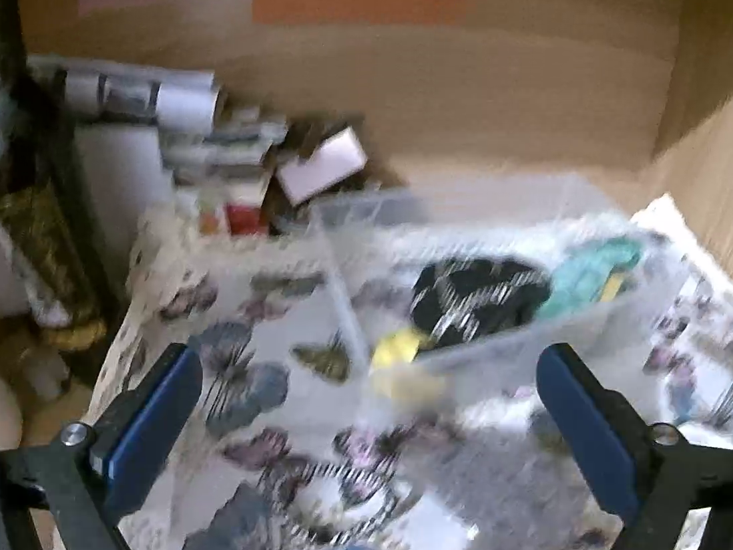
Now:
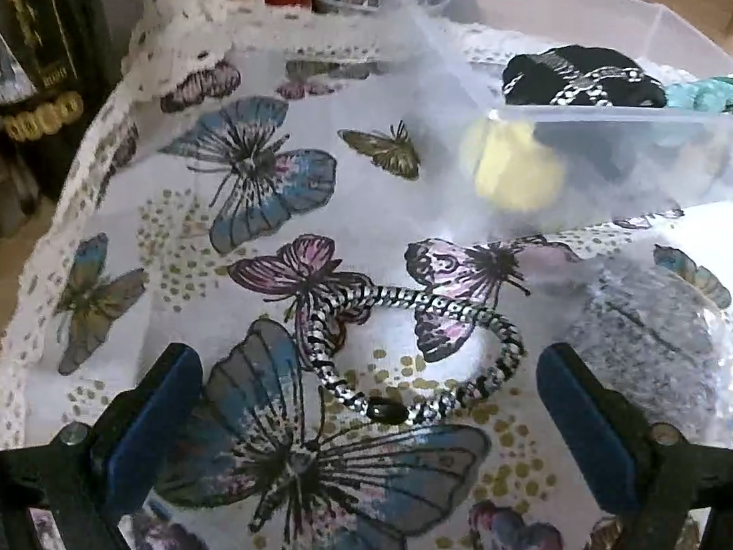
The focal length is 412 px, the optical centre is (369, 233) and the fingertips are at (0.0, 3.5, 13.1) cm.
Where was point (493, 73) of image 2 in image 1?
[412, 276]
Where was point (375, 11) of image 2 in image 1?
[316, 233]
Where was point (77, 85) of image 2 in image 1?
[100, 313]
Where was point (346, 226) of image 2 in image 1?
[296, 420]
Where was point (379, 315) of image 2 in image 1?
[317, 480]
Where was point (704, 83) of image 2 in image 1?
[594, 254]
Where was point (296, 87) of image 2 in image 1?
[258, 308]
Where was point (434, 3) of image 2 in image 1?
[366, 215]
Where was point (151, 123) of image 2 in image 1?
[154, 334]
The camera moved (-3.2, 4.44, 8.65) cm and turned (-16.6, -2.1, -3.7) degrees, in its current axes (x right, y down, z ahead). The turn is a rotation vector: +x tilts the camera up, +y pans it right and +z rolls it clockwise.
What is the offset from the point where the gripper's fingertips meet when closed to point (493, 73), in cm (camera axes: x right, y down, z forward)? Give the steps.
Match in image 1: (412, 276)
Lens distortion: too large to triangulate
Estimated depth ≈ 26.3 cm
Right of the camera ≈ 8.6 cm
Down from the camera ≈ -11.1 cm
Offset = (right, down, depth) − fingertips = (8.6, -11.1, 26.3) − (0.0, 3.5, 13.1) = (8.6, -14.6, 13.2) cm
Between the fingers? no
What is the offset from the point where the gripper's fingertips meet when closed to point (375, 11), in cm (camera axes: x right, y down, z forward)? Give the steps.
Match in image 1: (316, 233)
Lens distortion: too large to triangulate
Estimated depth ≈ 23.4 cm
Right of the camera ≈ 0.4 cm
Down from the camera ≈ -14.1 cm
Offset = (right, down, depth) − fingertips = (0.4, -14.1, 23.4) − (0.0, 3.5, 13.1) = (0.4, -17.6, 10.3) cm
Between the fingers? no
